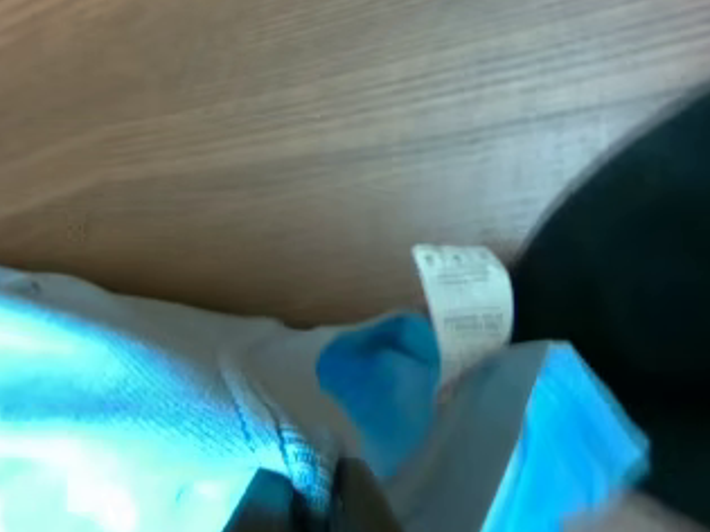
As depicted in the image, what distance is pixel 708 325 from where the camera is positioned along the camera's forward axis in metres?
0.247

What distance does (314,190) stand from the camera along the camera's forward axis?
0.300 m

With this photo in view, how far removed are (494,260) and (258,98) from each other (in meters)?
0.120

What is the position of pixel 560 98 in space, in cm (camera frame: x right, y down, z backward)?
(7.4, -6.1, -26.6)

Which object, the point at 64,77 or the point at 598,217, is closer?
the point at 598,217

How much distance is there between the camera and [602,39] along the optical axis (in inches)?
10.25

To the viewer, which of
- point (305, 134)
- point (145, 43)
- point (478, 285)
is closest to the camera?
point (478, 285)

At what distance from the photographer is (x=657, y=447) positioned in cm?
25.4

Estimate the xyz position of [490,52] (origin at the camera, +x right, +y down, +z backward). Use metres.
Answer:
(0.050, -0.080, -0.274)

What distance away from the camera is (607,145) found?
0.262 metres

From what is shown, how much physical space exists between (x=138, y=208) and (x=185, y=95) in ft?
0.183

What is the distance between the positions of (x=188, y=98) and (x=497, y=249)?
149mm

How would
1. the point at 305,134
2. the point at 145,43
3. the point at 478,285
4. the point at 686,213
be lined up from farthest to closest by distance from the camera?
the point at 145,43 > the point at 305,134 > the point at 478,285 > the point at 686,213

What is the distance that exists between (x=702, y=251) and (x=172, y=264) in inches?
8.28

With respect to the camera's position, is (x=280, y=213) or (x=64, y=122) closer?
(x=280, y=213)

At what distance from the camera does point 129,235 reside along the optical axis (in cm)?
33.1

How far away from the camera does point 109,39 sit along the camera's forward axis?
0.330 m

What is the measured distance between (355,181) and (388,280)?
42mm

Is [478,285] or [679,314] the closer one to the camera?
[679,314]

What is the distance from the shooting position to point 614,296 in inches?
10.22

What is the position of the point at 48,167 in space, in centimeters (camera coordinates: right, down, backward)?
(-14.9, -4.7, -34.4)

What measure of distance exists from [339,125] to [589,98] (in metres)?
0.096

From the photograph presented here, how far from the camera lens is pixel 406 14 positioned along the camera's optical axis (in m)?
0.284
